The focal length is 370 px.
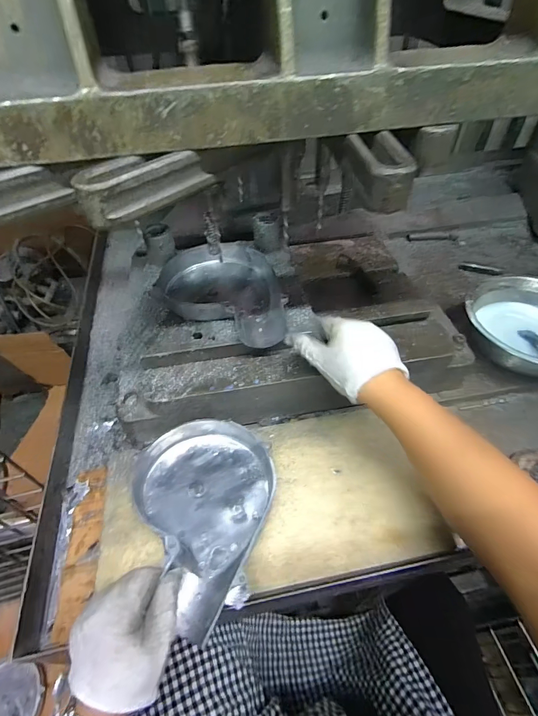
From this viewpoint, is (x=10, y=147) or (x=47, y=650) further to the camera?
(x=47, y=650)

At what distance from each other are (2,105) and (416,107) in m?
0.257

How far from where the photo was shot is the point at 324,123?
24.7cm

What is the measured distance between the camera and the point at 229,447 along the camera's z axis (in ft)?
1.460

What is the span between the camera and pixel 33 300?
1.130 m

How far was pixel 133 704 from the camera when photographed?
280mm

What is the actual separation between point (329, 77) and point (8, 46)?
19.7 cm

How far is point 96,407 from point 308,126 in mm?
471

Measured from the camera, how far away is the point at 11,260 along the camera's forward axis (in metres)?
1.138

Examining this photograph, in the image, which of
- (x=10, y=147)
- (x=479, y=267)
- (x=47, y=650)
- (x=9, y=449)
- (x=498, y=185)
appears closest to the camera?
(x=10, y=147)

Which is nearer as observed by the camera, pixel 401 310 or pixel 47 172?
pixel 47 172

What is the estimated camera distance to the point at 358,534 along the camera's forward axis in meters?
0.378

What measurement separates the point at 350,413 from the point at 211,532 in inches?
8.65

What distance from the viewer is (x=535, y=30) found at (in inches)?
9.74

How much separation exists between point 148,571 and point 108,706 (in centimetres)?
8.9

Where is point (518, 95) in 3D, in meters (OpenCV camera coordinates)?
(0.174, -0.183, 0.257)

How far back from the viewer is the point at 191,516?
38.5cm

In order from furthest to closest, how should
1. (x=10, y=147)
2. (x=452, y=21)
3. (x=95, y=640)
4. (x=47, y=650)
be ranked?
(x=452, y=21) > (x=47, y=650) > (x=95, y=640) > (x=10, y=147)

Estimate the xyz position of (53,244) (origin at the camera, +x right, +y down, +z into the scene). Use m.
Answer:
(-0.724, -0.381, 1.240)

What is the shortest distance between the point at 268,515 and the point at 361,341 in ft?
0.686

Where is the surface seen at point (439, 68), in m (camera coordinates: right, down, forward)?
(0.109, -0.186, 0.237)

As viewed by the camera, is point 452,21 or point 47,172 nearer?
point 47,172

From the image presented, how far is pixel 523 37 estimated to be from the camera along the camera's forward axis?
25.7 cm
